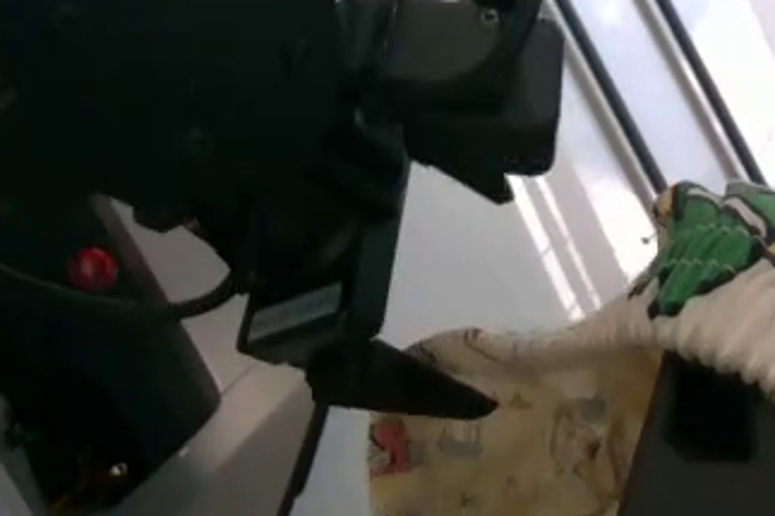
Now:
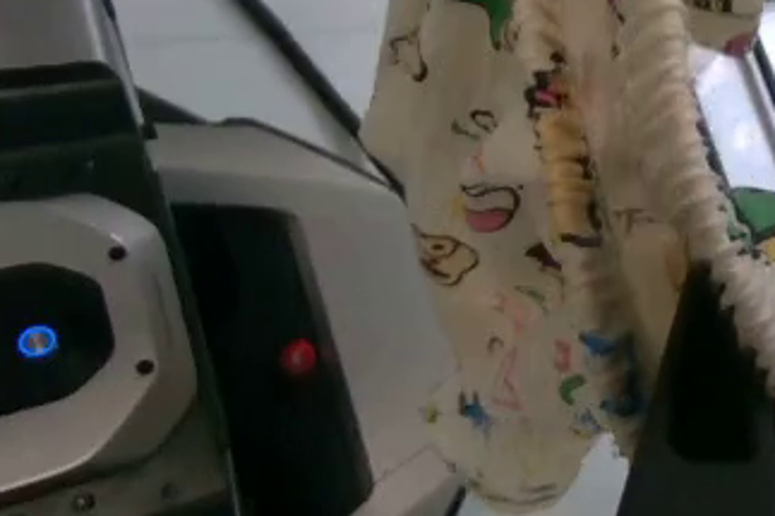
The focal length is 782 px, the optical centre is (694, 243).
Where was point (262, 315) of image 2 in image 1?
[38, 230]
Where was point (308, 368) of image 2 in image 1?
[106, 281]
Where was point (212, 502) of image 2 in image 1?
out of view
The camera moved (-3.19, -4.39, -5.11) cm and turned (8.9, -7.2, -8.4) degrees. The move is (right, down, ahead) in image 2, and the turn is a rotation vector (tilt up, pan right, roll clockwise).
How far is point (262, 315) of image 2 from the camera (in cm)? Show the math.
Same point in image 1: (38, 230)
Lens distortion: too large to triangulate
Depth ≈ 63.9 cm
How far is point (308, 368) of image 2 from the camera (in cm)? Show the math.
Same point in image 1: (106, 281)
Lens distortion: too large to triangulate
Depth ≈ 63.9 cm
